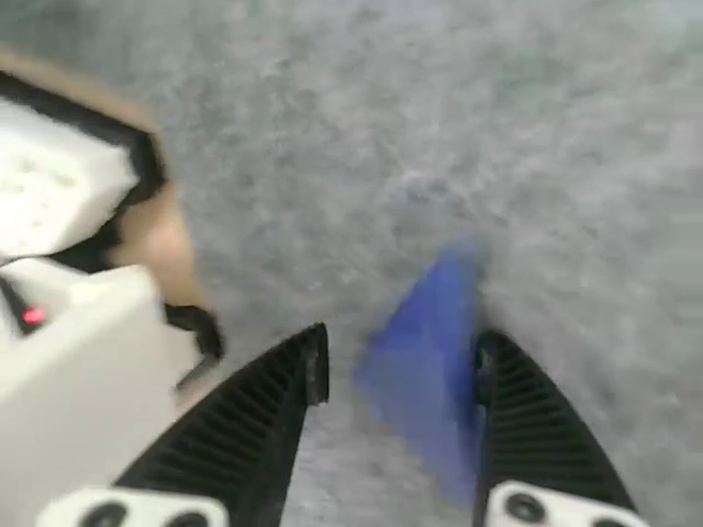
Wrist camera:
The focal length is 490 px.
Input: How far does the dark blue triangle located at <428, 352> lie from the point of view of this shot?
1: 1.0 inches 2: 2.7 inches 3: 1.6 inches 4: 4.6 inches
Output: 4
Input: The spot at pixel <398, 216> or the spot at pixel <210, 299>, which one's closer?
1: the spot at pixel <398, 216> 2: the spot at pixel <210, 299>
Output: 1
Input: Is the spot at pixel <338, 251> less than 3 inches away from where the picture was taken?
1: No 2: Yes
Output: 1
